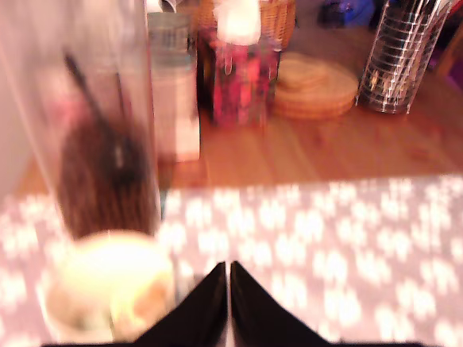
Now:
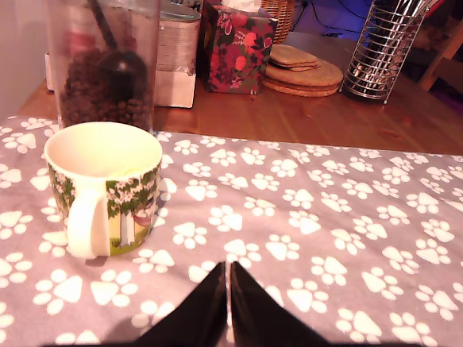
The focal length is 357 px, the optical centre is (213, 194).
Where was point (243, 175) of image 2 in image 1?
[265, 242]
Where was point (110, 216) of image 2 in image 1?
out of view
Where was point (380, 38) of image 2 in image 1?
[397, 42]
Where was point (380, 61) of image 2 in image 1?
[399, 66]
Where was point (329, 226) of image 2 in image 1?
[370, 304]
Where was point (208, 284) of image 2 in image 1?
on the gripper
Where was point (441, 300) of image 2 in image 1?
out of view
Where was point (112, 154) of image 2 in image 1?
[118, 265]
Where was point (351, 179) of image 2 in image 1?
[386, 227]
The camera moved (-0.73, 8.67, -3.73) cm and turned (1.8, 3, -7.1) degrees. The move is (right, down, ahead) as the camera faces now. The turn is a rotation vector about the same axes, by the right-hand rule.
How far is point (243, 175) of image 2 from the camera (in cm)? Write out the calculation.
In image 1: (265, 242)
Lens distortion: small
With the camera's turn undone = (265, 242) rotated by (-1.8, -3, 7.1) degrees = (239, 258)
Parallax in y = 258 - 175 = 83 px
Pixels from centre = 258 - 194 = 64 px
Depth = (focal length * move down - pixels from centre * move ahead) / parallax = (357 * 8.67 - 64 * (-3.73)) / 83 = (3095.19 - (-238.72)) / 83 = 3333.91 / 83 = 40.2 cm
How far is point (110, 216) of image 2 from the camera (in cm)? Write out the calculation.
In image 1: out of view, so can't triangulate
Depth by eye ≈ 25.3 cm
